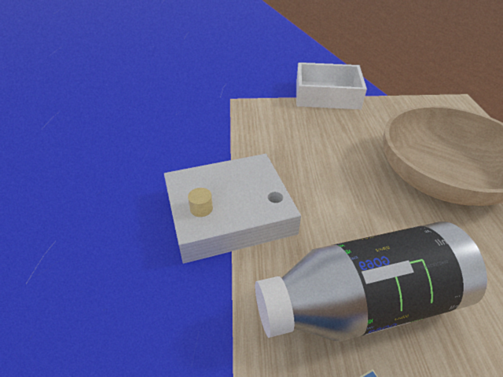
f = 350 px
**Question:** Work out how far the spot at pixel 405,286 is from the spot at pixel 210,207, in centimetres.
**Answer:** 13.2 cm

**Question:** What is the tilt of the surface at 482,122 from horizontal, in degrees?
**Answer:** 84 deg

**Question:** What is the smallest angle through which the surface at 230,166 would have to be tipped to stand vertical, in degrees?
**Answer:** 90 deg

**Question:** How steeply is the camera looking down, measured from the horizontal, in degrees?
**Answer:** 43 deg

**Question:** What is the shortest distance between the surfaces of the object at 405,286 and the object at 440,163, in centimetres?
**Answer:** 4.7 cm

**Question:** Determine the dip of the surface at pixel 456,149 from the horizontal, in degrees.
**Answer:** 2 deg

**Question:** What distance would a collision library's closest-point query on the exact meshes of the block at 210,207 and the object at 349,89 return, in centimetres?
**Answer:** 12.1 cm

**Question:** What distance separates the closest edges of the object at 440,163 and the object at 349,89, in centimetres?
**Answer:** 5.9 cm

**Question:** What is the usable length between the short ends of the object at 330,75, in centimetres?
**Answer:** 6.6 cm

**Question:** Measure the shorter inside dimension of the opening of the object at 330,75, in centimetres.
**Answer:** 5.3 cm

